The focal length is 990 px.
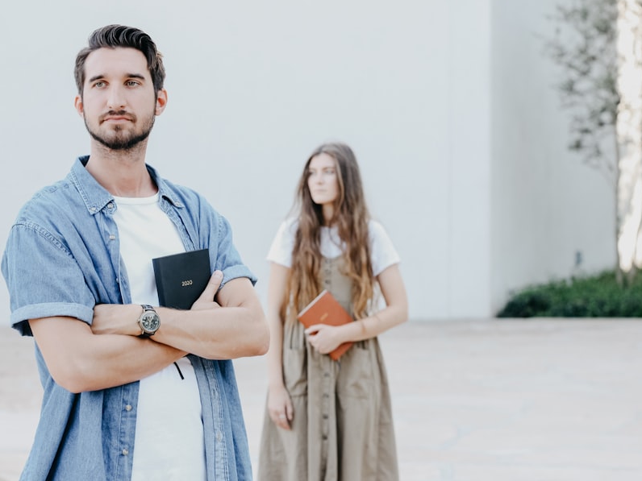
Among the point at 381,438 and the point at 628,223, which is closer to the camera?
the point at 381,438

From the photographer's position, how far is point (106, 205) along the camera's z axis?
6.89 feet

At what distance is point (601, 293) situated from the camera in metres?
13.1

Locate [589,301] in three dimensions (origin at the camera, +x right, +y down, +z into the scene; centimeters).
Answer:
(341, 78, 1261)

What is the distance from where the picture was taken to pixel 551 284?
13.7m

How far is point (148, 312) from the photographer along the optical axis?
2.05 meters

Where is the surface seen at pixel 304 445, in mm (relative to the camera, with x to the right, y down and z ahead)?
(-62, 768, 3687)

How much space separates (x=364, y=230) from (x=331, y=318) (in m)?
0.39

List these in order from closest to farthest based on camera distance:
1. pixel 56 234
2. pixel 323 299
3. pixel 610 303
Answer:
pixel 56 234, pixel 323 299, pixel 610 303

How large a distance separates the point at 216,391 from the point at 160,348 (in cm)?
17

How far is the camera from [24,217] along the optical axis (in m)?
1.99

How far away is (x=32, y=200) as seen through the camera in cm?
205

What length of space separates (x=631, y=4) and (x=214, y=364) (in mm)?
13742

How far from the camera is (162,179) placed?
235 centimetres

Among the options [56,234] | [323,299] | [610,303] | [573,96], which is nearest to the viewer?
[56,234]

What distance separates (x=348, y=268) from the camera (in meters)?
3.81

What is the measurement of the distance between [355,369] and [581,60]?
1098 centimetres

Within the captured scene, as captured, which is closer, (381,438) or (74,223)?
(74,223)

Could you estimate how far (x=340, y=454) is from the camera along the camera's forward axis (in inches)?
145

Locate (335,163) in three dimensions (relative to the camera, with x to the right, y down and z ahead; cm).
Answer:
(6, -31, 389)

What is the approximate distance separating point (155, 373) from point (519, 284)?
11.6m

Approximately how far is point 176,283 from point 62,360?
31 cm
